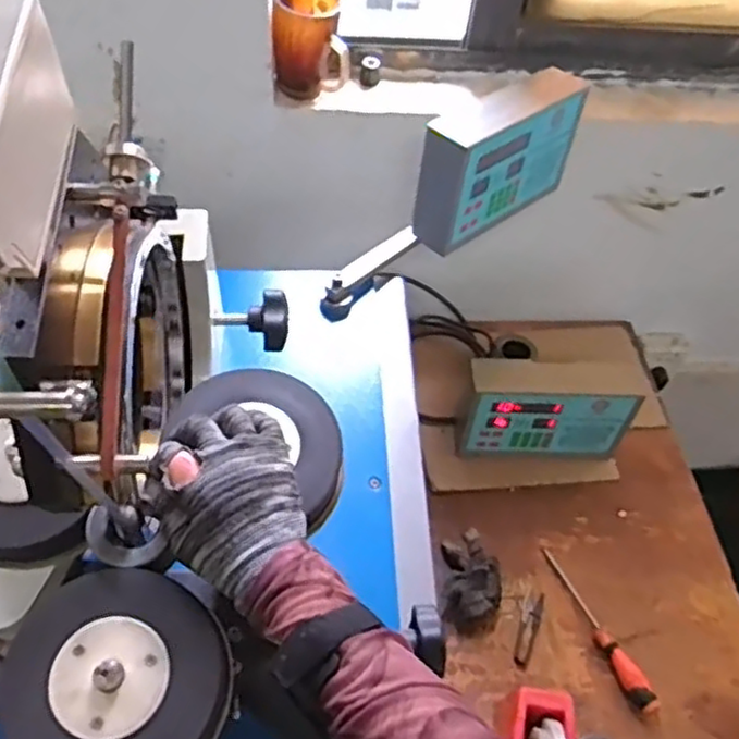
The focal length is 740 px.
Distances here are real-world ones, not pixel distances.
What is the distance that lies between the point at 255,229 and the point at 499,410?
43.5cm

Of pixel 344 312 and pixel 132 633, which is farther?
pixel 344 312

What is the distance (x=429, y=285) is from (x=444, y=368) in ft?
0.418

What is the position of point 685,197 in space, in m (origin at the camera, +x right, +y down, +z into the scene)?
(0.455, -0.248, 1.076)

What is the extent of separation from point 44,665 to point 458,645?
1.839ft

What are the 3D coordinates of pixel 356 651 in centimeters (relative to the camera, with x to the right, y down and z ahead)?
(-0.7, 16.0, 42.3)

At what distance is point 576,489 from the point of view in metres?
1.041

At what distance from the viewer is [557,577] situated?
96.4cm

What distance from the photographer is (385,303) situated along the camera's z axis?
0.909m

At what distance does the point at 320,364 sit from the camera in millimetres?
856

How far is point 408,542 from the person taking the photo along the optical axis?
0.749 meters

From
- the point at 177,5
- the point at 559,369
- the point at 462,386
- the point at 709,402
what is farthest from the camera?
the point at 709,402

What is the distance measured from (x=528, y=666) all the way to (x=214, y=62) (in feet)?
2.641

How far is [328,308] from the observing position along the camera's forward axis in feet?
2.924

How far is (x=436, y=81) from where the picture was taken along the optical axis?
38.85 inches

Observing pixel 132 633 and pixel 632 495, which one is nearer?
pixel 132 633

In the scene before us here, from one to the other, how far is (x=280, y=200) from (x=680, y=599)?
74.4 cm

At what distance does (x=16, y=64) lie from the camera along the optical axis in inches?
9.49

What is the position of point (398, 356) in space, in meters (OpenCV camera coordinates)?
(0.034, -0.015, 0.868)

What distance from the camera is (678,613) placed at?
938mm

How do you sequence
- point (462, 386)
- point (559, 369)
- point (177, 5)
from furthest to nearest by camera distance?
point (462, 386), point (559, 369), point (177, 5)

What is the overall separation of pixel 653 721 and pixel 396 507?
403 millimetres

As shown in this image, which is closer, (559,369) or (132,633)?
(132,633)
